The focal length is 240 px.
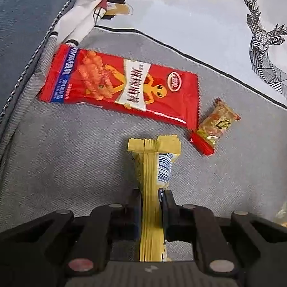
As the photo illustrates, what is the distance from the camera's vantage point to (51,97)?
19.0 cm

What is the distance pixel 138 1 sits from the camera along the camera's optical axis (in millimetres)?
286

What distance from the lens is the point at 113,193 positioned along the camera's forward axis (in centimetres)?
18.2

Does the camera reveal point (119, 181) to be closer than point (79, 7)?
Yes

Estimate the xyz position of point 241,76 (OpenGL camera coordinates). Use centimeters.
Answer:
(12.5, 8.5, -27.9)

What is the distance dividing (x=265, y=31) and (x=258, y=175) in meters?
0.247

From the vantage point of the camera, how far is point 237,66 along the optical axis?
0.285 metres

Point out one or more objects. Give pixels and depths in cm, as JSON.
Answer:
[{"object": "yellow snack packet", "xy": [151, 180], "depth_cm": 15.1}, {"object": "red snack bag", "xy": [124, 83], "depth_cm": 21.1}, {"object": "grey seat", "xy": [62, 167], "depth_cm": 17.7}, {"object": "small brown-and-red packet", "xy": [216, 127], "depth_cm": 22.2}]

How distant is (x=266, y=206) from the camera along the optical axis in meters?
0.223

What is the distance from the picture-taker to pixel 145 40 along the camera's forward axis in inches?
9.87

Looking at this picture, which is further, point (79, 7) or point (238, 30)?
point (238, 30)

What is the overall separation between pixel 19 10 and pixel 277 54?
1.231 feet

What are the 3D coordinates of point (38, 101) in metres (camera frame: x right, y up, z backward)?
(-0.089, 0.035, -0.188)

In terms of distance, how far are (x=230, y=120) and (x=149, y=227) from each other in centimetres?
15.5

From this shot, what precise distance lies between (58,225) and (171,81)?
18.0 cm

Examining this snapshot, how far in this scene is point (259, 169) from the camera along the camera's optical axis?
236 mm

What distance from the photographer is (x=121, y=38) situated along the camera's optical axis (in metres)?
0.243
